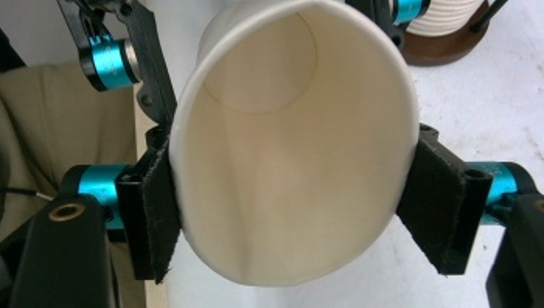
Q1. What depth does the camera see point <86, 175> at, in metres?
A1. about 0.080 meters

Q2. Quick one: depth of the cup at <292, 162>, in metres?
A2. about 0.136 meters

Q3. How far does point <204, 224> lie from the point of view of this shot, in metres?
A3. about 0.092 meters

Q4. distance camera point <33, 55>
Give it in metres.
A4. about 1.030 meters

